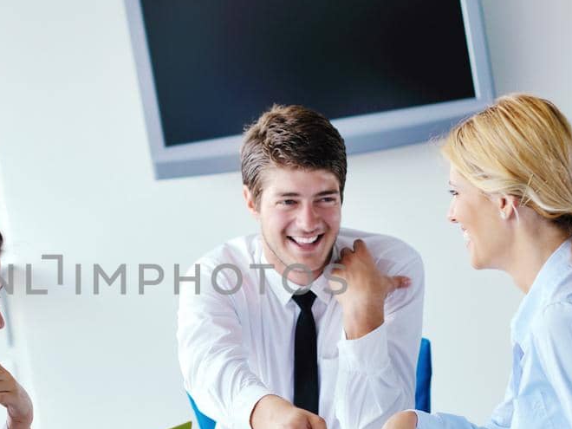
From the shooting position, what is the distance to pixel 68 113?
4.10 metres

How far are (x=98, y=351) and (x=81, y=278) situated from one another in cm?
27

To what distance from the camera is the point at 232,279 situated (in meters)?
2.87

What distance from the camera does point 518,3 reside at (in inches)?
159

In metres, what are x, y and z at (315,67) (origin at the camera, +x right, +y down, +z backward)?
(0.09, -0.49, -3.99)

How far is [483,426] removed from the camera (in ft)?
7.20

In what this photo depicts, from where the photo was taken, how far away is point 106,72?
409cm

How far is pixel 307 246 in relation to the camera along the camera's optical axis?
2769mm

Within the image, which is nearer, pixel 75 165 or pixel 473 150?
pixel 473 150

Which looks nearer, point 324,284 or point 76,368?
point 324,284

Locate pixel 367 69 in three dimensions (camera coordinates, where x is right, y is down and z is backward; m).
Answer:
(0.26, -0.48, -3.98)

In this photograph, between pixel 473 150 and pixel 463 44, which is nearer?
pixel 473 150

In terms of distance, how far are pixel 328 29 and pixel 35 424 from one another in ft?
5.60

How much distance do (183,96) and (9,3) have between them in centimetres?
71

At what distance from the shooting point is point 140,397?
4.10 metres

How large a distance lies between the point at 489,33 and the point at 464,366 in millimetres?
1106

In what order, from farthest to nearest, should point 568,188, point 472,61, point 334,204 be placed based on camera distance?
point 472,61
point 334,204
point 568,188

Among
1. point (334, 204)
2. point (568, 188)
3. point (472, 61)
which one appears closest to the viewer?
point (568, 188)

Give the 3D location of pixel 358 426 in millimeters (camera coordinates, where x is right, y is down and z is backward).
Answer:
(153, 452, -2526)

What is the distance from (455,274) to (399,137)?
19.3 inches

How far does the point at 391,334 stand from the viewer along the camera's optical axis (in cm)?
270

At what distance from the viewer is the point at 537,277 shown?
2.00 metres

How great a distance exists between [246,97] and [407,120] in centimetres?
54
